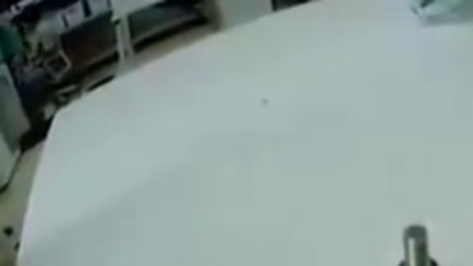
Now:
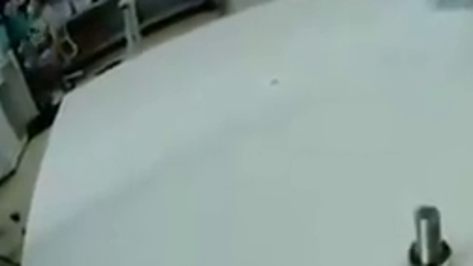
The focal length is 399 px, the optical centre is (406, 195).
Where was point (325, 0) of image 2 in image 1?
[315, 17]
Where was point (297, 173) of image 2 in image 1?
[288, 191]
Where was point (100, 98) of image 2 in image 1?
[92, 114]
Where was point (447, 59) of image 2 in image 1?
[436, 76]
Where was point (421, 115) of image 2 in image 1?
[410, 132]
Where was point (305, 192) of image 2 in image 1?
[295, 210]
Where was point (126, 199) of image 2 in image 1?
[119, 217]
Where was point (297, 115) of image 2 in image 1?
[287, 133]
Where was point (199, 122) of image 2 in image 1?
[191, 140]
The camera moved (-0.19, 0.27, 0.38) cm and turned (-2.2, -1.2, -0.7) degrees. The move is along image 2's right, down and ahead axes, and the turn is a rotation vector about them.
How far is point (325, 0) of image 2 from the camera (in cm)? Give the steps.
Match in image 1: (315, 17)
Lens distortion: too large to triangulate
Estimated depth ≈ 97.5 cm
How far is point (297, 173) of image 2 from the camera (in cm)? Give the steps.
Match in image 1: (288, 191)
Lens distortion: small
With the camera's turn undone = (288, 191) rotated by (2.2, 1.2, 0.7) degrees = (297, 174)
Disparity in y = 174 - 173 = 1 px, too small to triangulate
Estimated depth ≈ 43.8 cm
